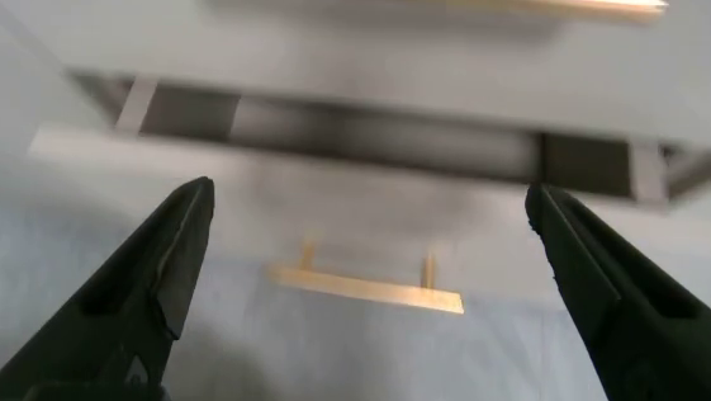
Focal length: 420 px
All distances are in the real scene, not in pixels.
I want to know how far the spot at pixel x=521, y=350 is from the spot at pixel x=551, y=345. Use a full sentence. -> distance from the spot at pixel x=521, y=350 to the spot at pixel x=551, y=345 is roughly 51 mm
Depth to the spot at pixel x=521, y=350, please. Use a full sentence. -> The spot at pixel x=521, y=350 lies at roughly 678 mm from the camera.
Straight-line distance, the spot at pixel x=525, y=312 to the spot at pixel x=41, y=291? Use a full sentence. -> The spot at pixel x=41, y=291 lies at a distance from the spot at pixel x=525, y=312 of about 878 mm.
I'm wondering how far the spot at pixel x=233, y=362 is from the spot at pixel x=322, y=395. Use a full sentence. -> The estimated distance from the spot at pixel x=233, y=362 to the spot at pixel x=322, y=395 is 160 mm.
Depth estimate for the spot at pixel x=41, y=291, please. Use a full sentence. -> From where the picture was taken, the spot at pixel x=41, y=291 is about 755 mm away.
What is the distance between the camera and the spot at pixel x=407, y=321? Use a full sentence. -> The camera sees the spot at pixel x=407, y=321 at a depth of 697 mm.
Estimate the distance from the camera to the spot at pixel x=551, y=345. Use a full sentence. -> The range from the camera to the spot at pixel x=551, y=345 is 679 mm.
